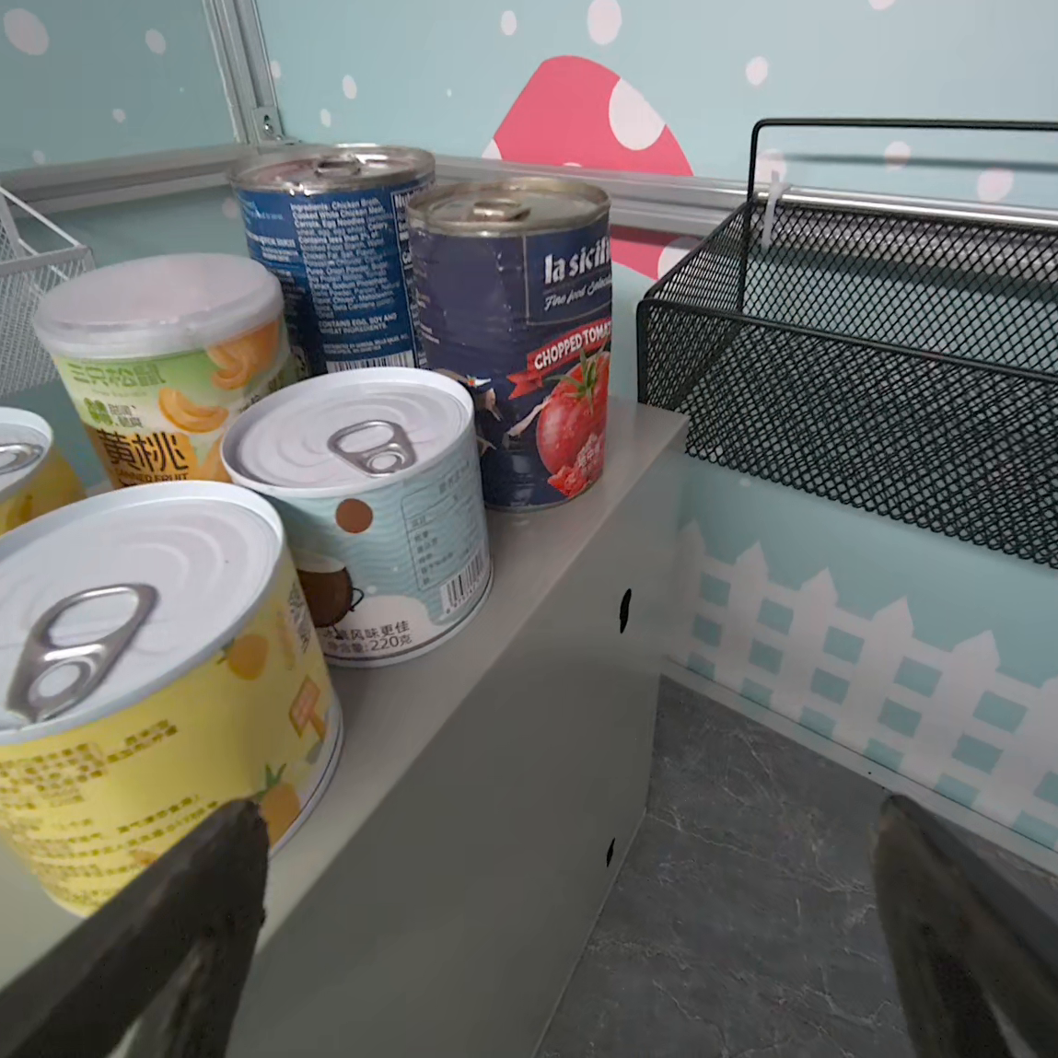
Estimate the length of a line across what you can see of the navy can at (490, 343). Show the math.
Physical size ≈ 7.1 cm
Edges: (422, 346), (610, 340)
Size in the image = √((610 - 422)² + (346 - 340)²) = 188 px
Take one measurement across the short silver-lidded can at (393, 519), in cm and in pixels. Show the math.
Physical size ≈ 9.5 cm
Edges: (318, 378), (453, 632)
Size in the image = √((453 - 318)² + (632 - 378)²) = 288 px
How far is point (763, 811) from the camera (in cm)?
52.1
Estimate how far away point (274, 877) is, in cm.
14.7
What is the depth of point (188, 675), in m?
0.12
